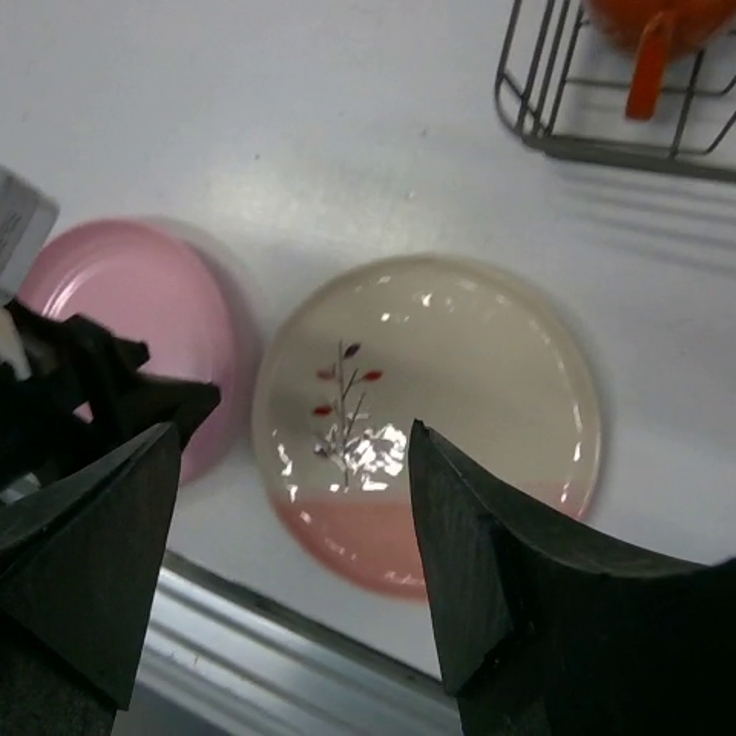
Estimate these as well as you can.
(1) Should the end effector go left or right so it's aligned with the cup located at column 653, row 46?
Solution: right
(2) Should the end effector go left or right so it's aligned with the cream plate located at column 453, row 385?
Solution: right
(3) depth of the cream plate located at column 453, row 385
[inches]
Solution: 14.2 in
(4) How far is it, along the gripper's heading, from the fingertips to the cup located at column 653, row 46? [inches]
Solution: 8.0 in
